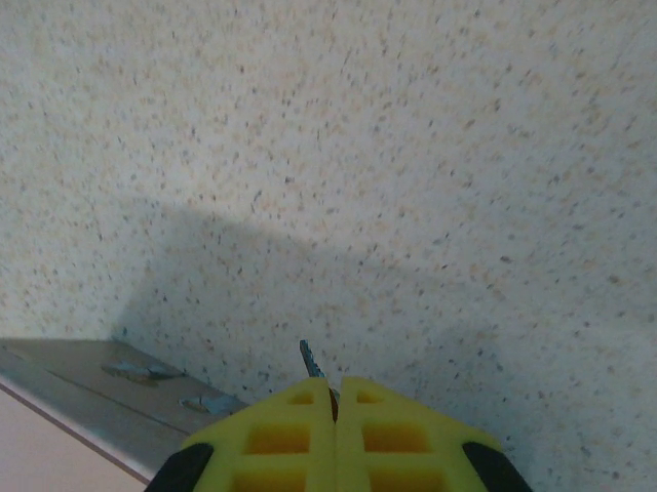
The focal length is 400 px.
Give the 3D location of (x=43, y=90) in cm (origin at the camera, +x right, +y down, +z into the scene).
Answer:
(-20.5, -11.5, 28.5)

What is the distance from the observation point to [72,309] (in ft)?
0.76

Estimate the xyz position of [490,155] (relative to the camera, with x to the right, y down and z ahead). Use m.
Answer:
(0.072, -0.043, 0.180)

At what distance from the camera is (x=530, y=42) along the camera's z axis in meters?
0.19

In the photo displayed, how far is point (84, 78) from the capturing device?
0.28 metres

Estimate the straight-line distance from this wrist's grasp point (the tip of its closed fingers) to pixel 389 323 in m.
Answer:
0.09

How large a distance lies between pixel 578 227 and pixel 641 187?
0.03 meters

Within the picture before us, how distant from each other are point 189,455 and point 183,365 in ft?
0.50

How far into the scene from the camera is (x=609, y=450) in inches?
5.61

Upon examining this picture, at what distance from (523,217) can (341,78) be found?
0.383 ft

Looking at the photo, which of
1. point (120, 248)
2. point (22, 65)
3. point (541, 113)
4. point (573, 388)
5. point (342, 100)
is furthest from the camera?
point (22, 65)

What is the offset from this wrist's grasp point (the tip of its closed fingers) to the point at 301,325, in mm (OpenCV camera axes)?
(-15, 0, 94)

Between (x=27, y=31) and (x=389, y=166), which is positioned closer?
(x=389, y=166)

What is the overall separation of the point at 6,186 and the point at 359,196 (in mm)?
249

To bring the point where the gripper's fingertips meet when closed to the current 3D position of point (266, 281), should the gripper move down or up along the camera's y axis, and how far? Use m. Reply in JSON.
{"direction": "up", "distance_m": 0.019}

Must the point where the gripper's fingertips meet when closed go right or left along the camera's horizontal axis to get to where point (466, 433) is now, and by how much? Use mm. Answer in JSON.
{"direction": "right", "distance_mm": 21}

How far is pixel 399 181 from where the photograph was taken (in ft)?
0.62

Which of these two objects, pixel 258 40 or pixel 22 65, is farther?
pixel 22 65

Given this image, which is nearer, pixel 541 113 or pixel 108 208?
pixel 541 113

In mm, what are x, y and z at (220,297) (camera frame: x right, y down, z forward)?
(-56, 24, 203)

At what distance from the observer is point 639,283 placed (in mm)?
152

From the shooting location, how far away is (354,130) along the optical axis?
203 mm

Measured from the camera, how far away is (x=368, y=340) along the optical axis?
177 mm

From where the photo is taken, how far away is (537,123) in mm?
177

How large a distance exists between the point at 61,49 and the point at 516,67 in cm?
30.8

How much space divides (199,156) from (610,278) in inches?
8.19

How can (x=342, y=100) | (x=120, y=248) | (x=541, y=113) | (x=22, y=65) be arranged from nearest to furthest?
(x=541, y=113), (x=342, y=100), (x=120, y=248), (x=22, y=65)
